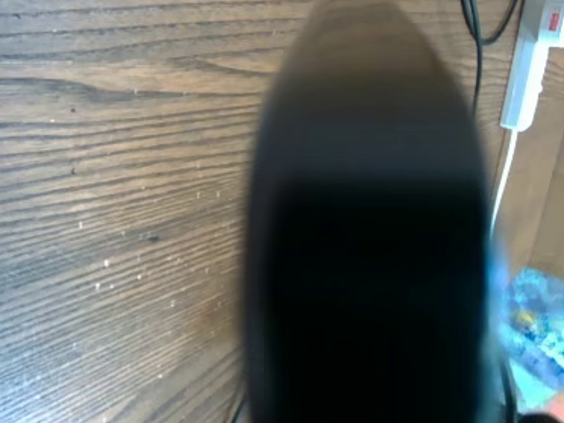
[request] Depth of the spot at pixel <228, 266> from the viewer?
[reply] Looking through the camera, the spot at pixel <228, 266> is about 28.4cm away.
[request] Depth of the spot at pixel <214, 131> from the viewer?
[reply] Looking through the camera, the spot at pixel <214, 131> is about 24.8cm away.
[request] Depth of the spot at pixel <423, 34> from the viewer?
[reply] Looking through the camera, the spot at pixel <423, 34> is about 36.7cm away.
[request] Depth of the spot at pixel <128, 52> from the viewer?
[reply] Looking through the camera, the spot at pixel <128, 52> is about 20.4cm away.
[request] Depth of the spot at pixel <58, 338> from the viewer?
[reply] Looking through the camera, the spot at pixel <58, 338> is about 22.0cm away.
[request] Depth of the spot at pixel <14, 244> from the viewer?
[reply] Looking through the camera, the spot at pixel <14, 244> is about 19.6cm away.
